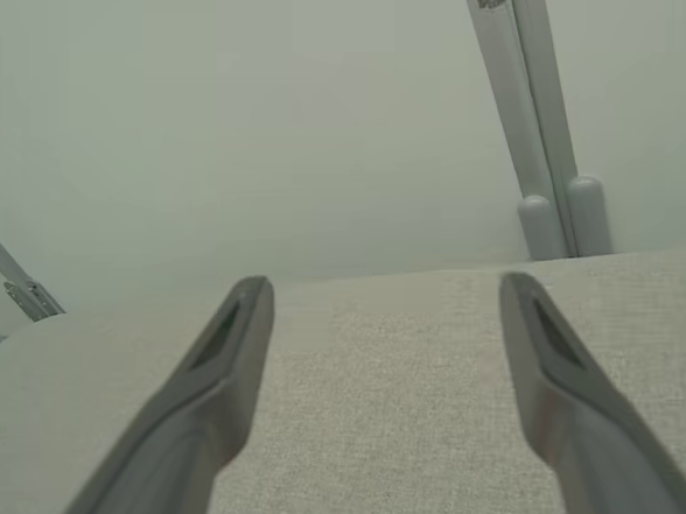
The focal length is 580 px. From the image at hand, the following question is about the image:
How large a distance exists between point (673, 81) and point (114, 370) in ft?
1.936

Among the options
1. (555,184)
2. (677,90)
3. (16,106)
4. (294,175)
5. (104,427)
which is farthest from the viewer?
(16,106)

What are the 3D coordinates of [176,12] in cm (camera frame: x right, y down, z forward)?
(-18.8, -28.0, 65.5)

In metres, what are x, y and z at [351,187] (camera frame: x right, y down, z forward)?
(0.013, -0.090, 0.735)

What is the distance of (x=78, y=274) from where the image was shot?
1031 mm

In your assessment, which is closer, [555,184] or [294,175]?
[555,184]

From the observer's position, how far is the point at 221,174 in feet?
2.583

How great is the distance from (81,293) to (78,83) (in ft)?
1.441

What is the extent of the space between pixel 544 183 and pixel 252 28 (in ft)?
1.233

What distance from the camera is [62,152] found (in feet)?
2.807

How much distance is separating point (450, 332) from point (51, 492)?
28.6 cm

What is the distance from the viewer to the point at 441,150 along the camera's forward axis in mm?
667

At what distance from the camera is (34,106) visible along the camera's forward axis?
815mm

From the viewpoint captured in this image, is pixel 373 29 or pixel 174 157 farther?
pixel 174 157

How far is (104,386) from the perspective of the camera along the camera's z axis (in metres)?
0.473

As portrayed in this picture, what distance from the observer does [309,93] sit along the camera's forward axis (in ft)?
2.197

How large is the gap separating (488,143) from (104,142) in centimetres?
52.9

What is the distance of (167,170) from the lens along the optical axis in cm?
81.5

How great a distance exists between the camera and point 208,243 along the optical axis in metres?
0.878

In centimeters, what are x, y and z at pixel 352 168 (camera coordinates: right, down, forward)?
(1.4, -11.1, 71.8)

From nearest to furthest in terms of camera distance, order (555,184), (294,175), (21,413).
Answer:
(21,413)
(555,184)
(294,175)

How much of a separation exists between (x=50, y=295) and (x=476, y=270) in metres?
0.950

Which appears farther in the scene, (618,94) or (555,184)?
(555,184)
